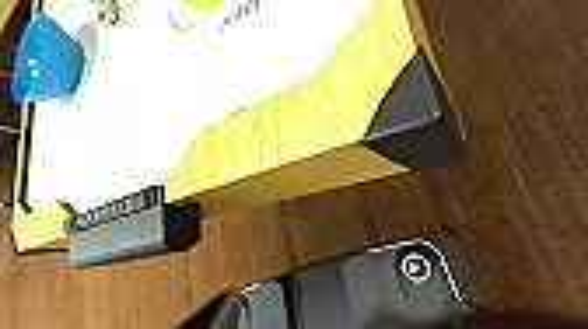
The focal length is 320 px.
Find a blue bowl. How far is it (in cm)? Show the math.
Position in the image: (50, 54)
Endpoints: (44, 96), (55, 24)
Apparent span = sqrt((55 - 44)**2 + (96 - 24)**2) = 73 px
Physical span ~ 11.9 cm
Distance = focal length * physical span / apparent span = 320 * 11.9 / 73 = 52.2 cm
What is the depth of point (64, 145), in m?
0.534
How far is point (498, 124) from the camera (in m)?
0.829
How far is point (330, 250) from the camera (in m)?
1.052
